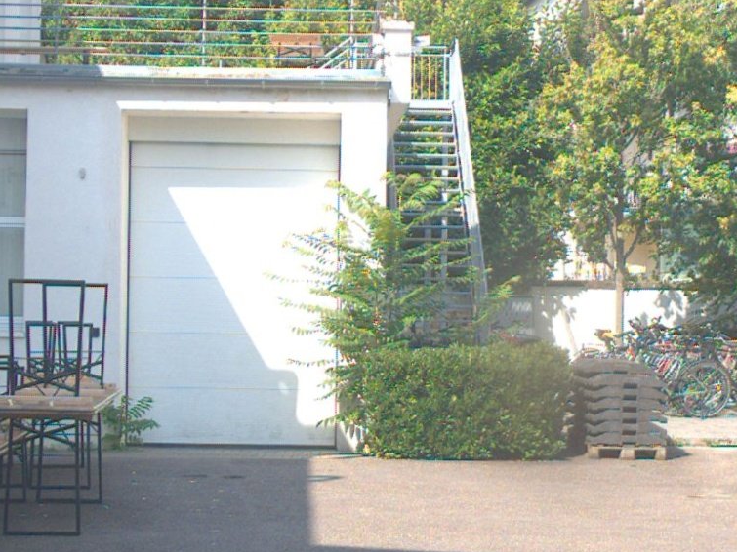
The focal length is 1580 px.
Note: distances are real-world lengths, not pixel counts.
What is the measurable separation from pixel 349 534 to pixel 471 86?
766 inches

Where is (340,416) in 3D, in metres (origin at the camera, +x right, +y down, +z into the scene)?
(-0.30, 1.46, 17.08)

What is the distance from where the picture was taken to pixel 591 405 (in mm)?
16597

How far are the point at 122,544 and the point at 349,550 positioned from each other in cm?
140

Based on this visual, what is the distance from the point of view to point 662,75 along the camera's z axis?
24308 mm

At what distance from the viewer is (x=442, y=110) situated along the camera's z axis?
2695 centimetres

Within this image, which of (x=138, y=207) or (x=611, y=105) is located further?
(x=611, y=105)

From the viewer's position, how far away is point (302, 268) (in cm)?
1837

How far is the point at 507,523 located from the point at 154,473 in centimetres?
391

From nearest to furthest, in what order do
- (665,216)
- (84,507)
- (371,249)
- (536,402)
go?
1. (84,507)
2. (536,402)
3. (371,249)
4. (665,216)

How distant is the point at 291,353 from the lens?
18.3 metres

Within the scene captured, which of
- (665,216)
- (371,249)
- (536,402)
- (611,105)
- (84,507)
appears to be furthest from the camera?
(665,216)

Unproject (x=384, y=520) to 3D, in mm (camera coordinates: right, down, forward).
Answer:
(111, 1642, 11075)

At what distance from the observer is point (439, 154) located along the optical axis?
2477 centimetres

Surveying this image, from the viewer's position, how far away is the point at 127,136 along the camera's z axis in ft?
59.1

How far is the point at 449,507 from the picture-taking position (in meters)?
11.9

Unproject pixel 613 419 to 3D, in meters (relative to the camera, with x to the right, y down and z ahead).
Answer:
(2.51, 1.41, 16.13)

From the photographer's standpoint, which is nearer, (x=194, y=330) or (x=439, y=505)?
(x=439, y=505)

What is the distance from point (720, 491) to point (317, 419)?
5.76 m

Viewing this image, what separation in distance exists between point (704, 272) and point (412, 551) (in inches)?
713

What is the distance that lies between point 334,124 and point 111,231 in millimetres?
2847

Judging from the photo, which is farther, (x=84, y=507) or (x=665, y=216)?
(x=665, y=216)

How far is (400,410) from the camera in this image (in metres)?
15.6
